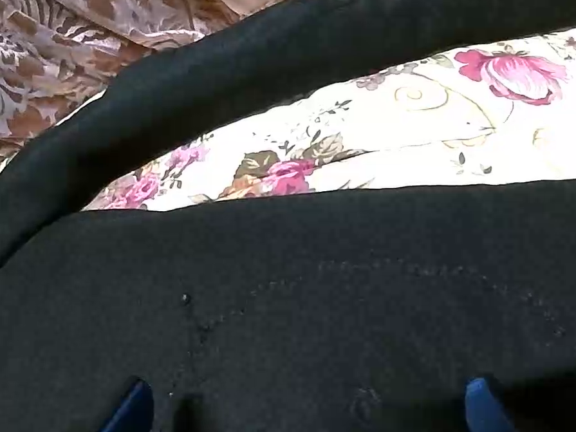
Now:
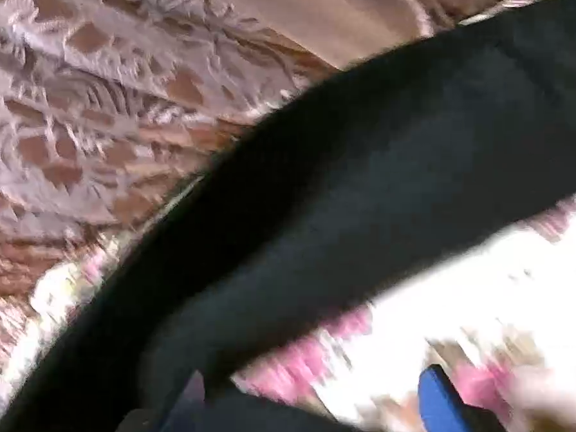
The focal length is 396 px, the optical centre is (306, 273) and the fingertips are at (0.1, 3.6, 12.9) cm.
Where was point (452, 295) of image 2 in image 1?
[274, 125]
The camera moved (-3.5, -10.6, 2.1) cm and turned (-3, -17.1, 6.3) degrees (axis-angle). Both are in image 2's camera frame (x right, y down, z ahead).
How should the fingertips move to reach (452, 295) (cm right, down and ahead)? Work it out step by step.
Match in image 1: (274, 125)
Lens distortion: small
Corrected for the turn = (274, 125) rotated by (3, 17.1, -6.3) degrees = (376, 96)
Disparity in y = 96 - 295 = -199 px
Pixels from centre = 96 - 273 = -177 px
Depth = (focal length × move down - pixels from centre × move ahead) / disparity = (396 × (-10.6) - (-177) × 2.1) / (-199) = (-4197.6 - (-371.7)) / (-199) = -3825.9 / (-199) = 19.2 cm
Right of the camera ≈ 7.4 cm
Down from the camera ≈ 1.1 cm
Offset = (right, down, depth) - fingertips = (7.4, 1.1, 19.2) - (0.1, 3.6, 12.9) = (7.3, -2.5, 6.3) cm
Is that point where the fingertips would close? no
